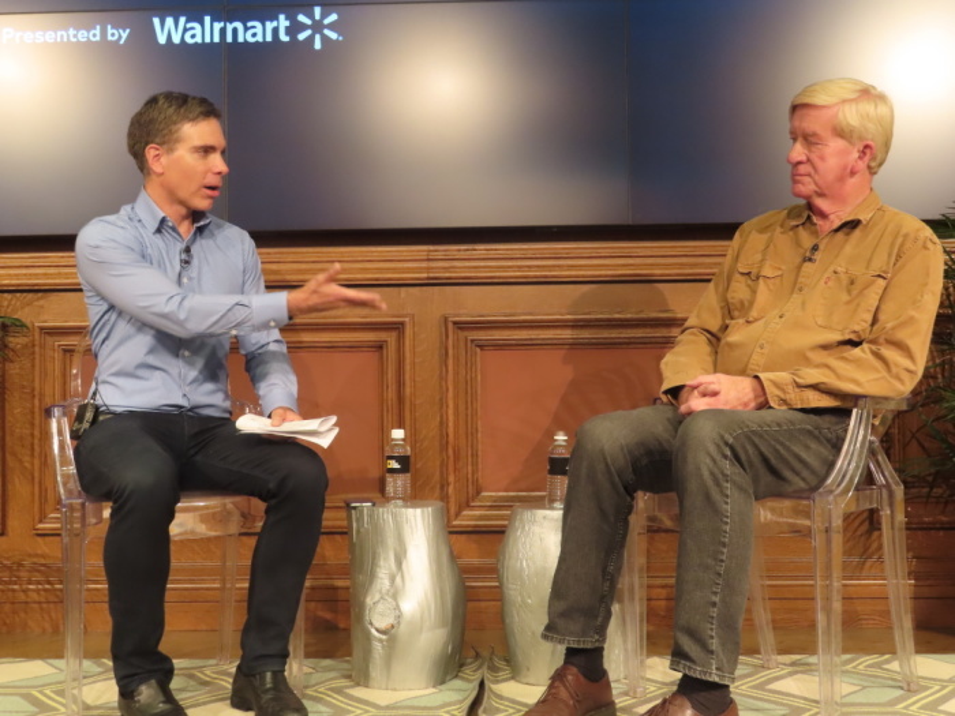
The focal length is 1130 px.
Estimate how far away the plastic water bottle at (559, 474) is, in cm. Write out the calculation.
Endpoints: (560, 430), (555, 508)
Physical size ~ 20.2 cm
Size in pixels = sqrt((560 - 555)**2 + (508 - 430)**2) = 78 px
Depth = focal length * physical size / size in pixels = 1130 * 20.2 / 78 = 292.6 cm
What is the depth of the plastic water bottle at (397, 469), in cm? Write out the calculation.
Endpoints: (397, 428), (397, 500)
Physical size ~ 18.6 cm
Size in pixels = 500 - 428 = 72 px
Depth = focal length * physical size / size in pixels = 1130 * 18.6 / 72 = 291.9 cm
